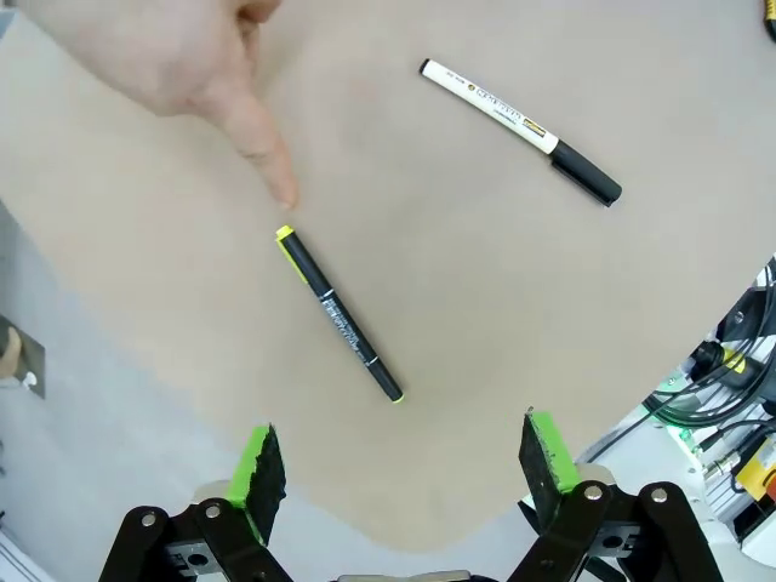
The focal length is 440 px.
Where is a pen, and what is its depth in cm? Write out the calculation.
Location: (341, 315)
Edges: (280, 229), (396, 402)
Size in pixels = √((396 - 280)² + (402 - 229)²) = 208 px
Actual size ≈ 13.3 cm
Depth = focal length · actual size / size in pixels = 440 · 13.3 / 208 = 28.1 cm
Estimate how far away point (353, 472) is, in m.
0.314
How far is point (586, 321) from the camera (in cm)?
26.7
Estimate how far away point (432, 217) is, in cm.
25.4
